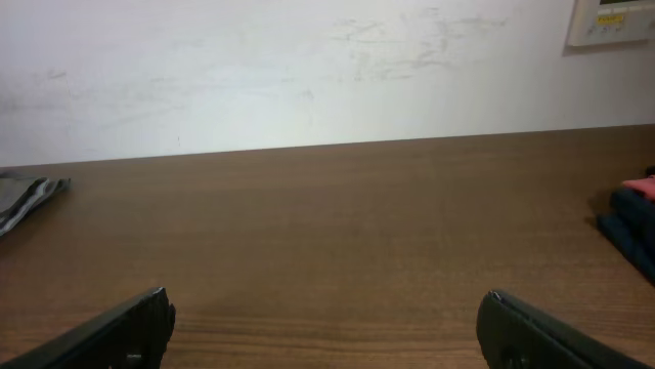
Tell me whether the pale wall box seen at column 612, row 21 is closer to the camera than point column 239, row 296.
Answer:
No.
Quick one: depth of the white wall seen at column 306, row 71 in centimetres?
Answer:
57.4
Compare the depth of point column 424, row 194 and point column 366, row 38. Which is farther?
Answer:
point column 366, row 38
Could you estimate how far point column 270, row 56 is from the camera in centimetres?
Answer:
56.6
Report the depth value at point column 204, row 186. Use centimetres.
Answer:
54.0
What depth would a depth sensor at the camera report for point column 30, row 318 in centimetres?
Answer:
33.0
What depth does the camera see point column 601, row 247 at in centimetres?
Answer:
33.7
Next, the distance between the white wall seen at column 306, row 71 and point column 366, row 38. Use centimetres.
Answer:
11.4
